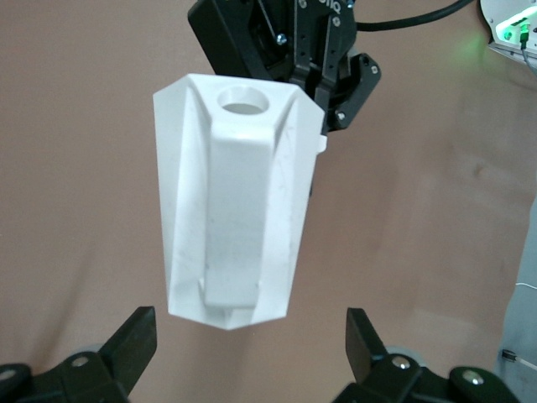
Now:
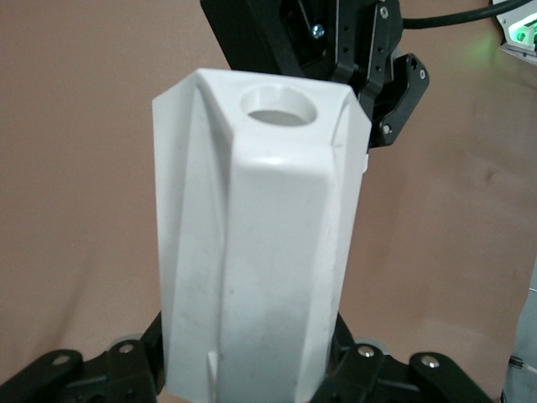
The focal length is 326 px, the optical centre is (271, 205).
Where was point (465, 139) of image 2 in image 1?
[454, 135]
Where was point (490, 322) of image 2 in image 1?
[479, 313]
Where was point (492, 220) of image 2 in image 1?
[480, 214]
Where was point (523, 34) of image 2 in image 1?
[510, 33]
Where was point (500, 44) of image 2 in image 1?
[488, 42]
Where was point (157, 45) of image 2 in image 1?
[154, 44]
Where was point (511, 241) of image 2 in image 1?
[499, 234]
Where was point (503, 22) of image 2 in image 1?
[491, 21]
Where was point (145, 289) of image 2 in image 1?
[143, 280]
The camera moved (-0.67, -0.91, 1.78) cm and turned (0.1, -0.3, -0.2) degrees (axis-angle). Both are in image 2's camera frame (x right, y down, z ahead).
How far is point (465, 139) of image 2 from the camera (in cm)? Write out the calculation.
Match in image 1: (454, 135)
Lens distortion: small
Without the rotation = (454, 135) rotated by (-0.1, 0.3, 0.2) degrees = (456, 136)
Parallax in x = 456 - 465 = -9 px, too small to triangulate
Estimated depth ≈ 65.6 cm
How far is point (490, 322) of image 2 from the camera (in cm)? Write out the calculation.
Match in image 1: (479, 313)
Lens distortion: small
Without the rotation = (479, 313) rotated by (-0.1, 0.3, 0.2) degrees = (481, 315)
Parallax in x = 481 - 490 = -9 px, too small to triangulate
Estimated depth ≈ 66.1 cm
